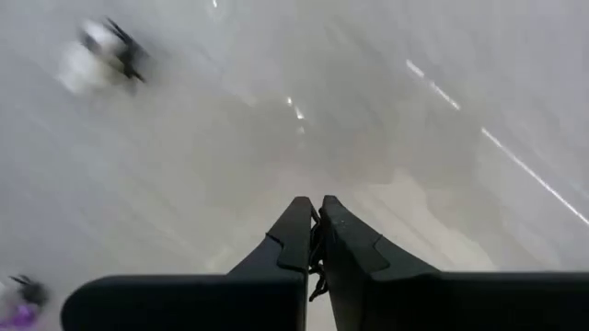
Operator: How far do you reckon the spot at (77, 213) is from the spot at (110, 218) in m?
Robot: Roughly 0.022 m.
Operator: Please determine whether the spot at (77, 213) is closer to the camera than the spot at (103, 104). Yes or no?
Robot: No.
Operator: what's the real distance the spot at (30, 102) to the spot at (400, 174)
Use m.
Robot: Roughly 0.194 m.
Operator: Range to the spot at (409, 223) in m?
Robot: Roughly 0.140 m.
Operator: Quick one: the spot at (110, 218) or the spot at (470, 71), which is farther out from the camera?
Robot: The spot at (110, 218).
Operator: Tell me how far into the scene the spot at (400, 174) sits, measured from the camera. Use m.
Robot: Roughly 0.134 m.
